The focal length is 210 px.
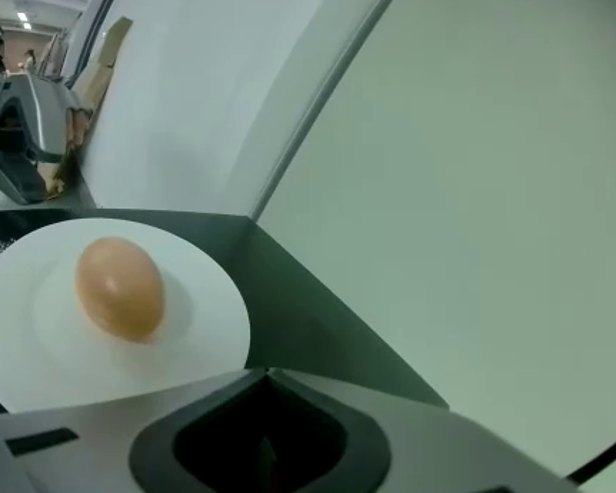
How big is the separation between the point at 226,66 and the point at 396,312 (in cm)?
78.3

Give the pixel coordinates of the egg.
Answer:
[120, 289]

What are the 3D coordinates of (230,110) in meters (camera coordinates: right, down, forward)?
(-0.180, -0.344, 0.470)

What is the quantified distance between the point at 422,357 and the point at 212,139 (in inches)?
31.00

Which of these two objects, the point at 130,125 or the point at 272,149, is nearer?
the point at 272,149

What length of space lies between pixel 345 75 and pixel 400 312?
0.647 meters

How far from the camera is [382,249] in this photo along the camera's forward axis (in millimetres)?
529

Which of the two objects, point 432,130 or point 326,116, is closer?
point 432,130

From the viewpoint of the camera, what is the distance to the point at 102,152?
33.70 inches

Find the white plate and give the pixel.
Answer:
(22,349)

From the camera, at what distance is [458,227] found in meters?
0.469

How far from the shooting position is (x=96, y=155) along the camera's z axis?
90.1cm

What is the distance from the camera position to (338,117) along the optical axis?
55.5cm

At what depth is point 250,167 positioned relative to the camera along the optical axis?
534 mm

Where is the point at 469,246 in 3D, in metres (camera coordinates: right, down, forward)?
(0.375, -0.004, 0.458)

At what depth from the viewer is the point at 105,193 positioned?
85.5 centimetres

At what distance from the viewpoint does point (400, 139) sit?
0.509 meters

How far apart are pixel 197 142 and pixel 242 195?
0.201 m

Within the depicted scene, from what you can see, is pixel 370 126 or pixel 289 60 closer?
pixel 289 60
